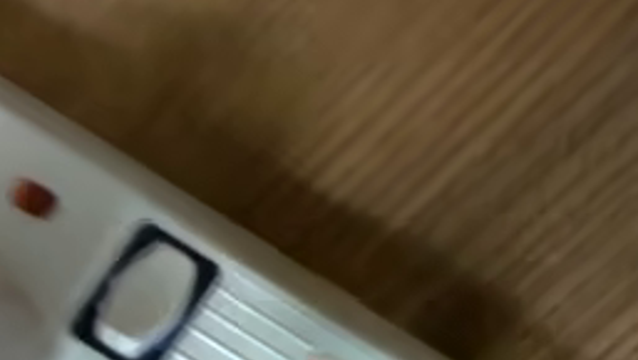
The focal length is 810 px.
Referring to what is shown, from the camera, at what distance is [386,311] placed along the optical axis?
0.147 metres

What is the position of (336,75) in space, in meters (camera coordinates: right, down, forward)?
(0.004, -0.018, 0.145)

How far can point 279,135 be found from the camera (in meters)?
0.148

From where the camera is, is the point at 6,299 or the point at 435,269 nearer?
the point at 6,299

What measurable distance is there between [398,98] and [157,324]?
0.181 ft

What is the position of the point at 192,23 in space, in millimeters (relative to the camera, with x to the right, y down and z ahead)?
(-21, -28, 150)

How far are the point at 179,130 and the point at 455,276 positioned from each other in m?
0.056

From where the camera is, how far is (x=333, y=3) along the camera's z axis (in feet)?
0.473

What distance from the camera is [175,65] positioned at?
0.496 ft

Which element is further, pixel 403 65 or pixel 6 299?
pixel 403 65

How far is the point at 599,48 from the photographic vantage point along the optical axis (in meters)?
0.135

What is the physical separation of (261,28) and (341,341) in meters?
0.058

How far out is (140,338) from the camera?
0.125 m

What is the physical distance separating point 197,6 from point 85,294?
0.178ft

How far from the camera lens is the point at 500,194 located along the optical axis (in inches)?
5.55

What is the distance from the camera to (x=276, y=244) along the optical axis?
0.493ft

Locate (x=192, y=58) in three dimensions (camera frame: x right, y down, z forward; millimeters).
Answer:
(-22, -22, 150)

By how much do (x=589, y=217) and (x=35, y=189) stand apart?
0.090m

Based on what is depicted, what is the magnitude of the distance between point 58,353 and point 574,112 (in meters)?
0.091

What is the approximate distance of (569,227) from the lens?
0.139 meters
